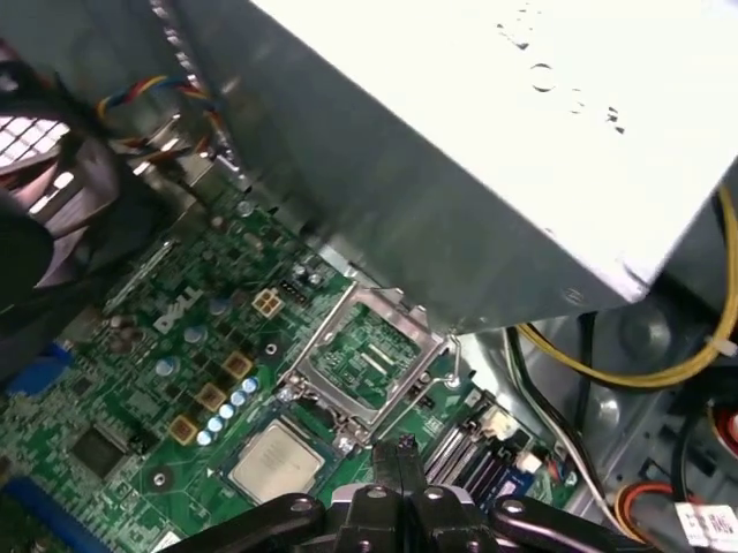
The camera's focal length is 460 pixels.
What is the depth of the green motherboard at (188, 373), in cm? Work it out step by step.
Actual span ≈ 13.3 cm
Endpoints: (109, 296), (315, 495)
Apparent span = sqrt((315 - 109)^2 + (495 - 296)^2) = 286 px
Depth = focal length * actual span / apparent span = 460 * 13.3 / 286 = 21.4 cm
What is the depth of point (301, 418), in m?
0.211
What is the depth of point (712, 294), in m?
0.221
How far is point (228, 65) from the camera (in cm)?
12.7
